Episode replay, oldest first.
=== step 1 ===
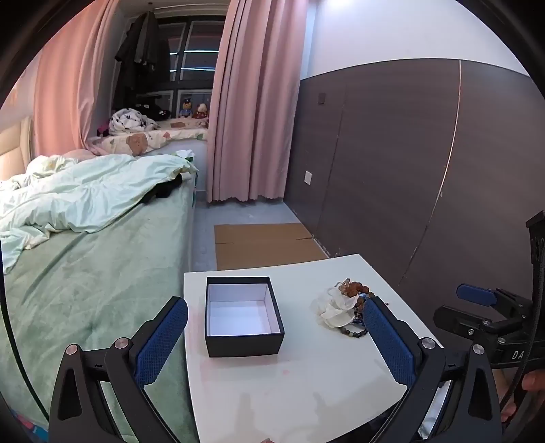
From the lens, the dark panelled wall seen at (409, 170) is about 68 centimeters away.
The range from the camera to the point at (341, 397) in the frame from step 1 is 22 centimeters.
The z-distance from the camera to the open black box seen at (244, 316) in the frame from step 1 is 33 centimeters.
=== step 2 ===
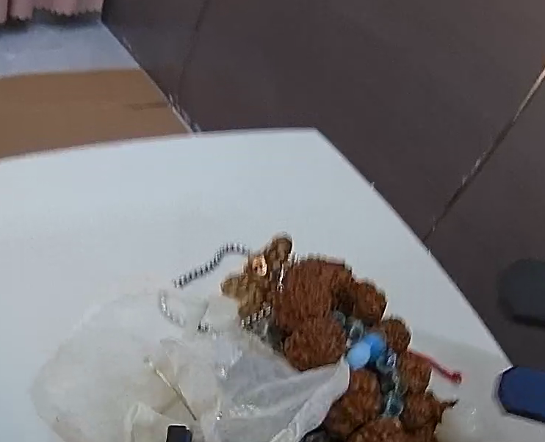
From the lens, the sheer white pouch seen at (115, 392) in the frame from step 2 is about 12 centimeters away.
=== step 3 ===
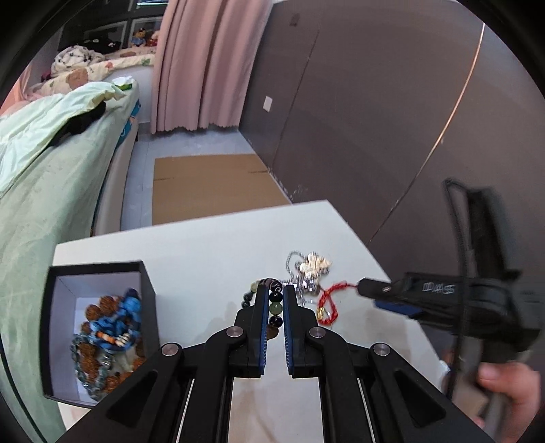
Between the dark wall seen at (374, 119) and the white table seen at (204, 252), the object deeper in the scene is the dark wall.
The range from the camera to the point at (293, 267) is 25 centimeters.
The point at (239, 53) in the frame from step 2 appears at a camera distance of 92 centimeters.
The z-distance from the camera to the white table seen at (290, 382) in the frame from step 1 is 24 centimeters.
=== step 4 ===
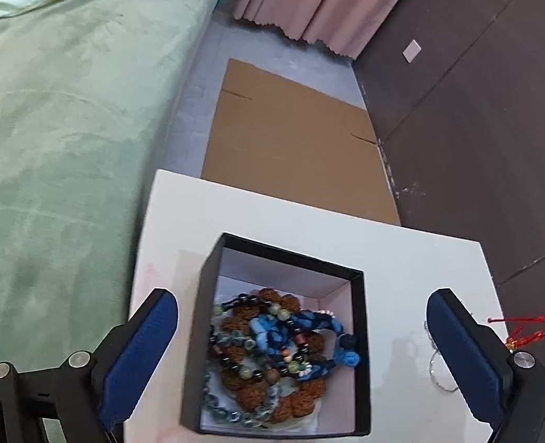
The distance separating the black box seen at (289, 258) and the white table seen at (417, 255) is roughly 21 centimeters.
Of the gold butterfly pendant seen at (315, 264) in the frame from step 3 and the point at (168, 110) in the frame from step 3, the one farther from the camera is the point at (168, 110) in the frame from step 3.
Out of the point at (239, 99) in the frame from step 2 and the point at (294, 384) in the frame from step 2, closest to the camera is the point at (294, 384) in the frame from step 2.
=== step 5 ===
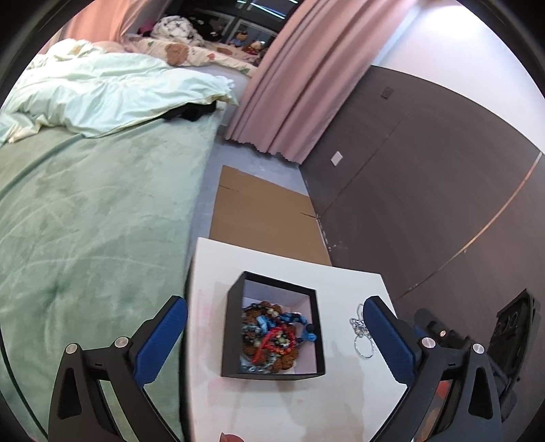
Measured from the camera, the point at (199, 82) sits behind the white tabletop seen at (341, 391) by 29 centimeters.
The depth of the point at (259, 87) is 118 centimeters.
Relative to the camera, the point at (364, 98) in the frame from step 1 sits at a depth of 84 centimeters.
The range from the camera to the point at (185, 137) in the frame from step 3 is 132 centimeters.
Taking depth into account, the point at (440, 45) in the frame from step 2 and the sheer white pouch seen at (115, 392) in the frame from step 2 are 62 centimeters apart.
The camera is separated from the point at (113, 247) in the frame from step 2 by 17 centimeters.
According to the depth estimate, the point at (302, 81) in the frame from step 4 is 130 centimeters from the camera.
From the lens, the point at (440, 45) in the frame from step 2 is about 58 centimeters away.
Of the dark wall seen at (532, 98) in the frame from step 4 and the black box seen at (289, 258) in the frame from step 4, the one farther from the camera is the dark wall.
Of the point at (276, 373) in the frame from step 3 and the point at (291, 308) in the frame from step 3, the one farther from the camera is the point at (276, 373) in the frame from step 3.
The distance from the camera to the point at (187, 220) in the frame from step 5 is 32 centimeters.
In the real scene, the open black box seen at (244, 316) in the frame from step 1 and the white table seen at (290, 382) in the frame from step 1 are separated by 14 centimeters, point to point.
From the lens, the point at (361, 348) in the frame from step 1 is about 30 centimeters away.
